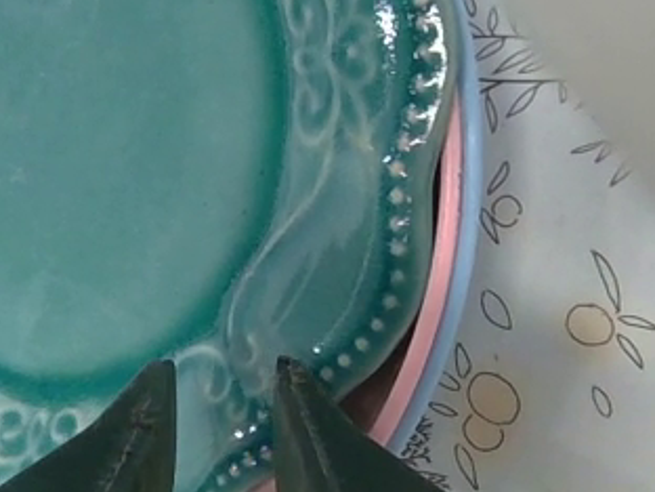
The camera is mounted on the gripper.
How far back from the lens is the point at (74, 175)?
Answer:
18.0 centimeters
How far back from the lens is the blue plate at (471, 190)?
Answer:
14.6 centimeters
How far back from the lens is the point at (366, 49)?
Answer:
14.0 centimeters
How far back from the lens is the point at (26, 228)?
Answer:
18.7 centimeters
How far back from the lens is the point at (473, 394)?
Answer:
17.1 centimeters
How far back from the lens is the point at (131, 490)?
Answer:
8.5 centimeters
